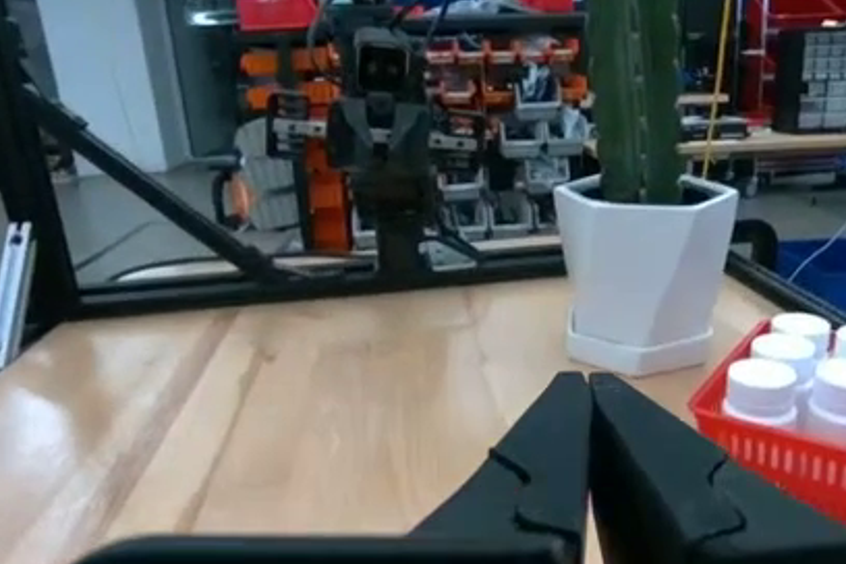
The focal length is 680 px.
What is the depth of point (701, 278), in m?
0.51
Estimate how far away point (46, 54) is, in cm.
471.4
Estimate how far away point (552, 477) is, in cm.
6.9
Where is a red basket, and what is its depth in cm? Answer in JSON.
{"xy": [842, 480], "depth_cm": 33.2}
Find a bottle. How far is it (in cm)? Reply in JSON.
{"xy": [759, 380], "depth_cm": 35.9}
